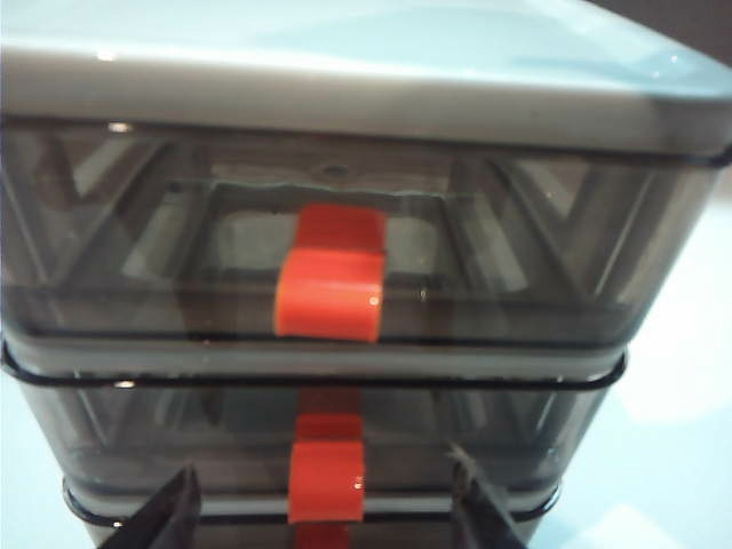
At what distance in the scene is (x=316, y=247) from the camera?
3.62 inches

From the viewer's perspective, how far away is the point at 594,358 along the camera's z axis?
11.2 centimetres

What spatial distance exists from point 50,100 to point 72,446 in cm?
8.0

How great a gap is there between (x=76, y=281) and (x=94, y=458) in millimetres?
49

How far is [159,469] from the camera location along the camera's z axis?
0.125 m

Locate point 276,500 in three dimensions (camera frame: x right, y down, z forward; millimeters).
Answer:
(-25, 57, 132)

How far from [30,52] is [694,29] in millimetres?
504

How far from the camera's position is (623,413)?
24.2cm

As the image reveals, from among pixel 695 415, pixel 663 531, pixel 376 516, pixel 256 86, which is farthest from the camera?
pixel 695 415

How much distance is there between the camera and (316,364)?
0.361 feet

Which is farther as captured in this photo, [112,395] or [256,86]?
[112,395]

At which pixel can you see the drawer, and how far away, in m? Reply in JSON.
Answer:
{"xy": [331, 297], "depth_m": 0.086}

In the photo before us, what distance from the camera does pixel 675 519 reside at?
0.199 meters

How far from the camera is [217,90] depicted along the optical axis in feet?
0.261

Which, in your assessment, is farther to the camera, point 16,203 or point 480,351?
point 480,351

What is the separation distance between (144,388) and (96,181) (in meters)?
0.046

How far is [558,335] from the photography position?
0.357 feet

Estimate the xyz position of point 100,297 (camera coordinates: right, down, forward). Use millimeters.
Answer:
(-52, 4, 98)
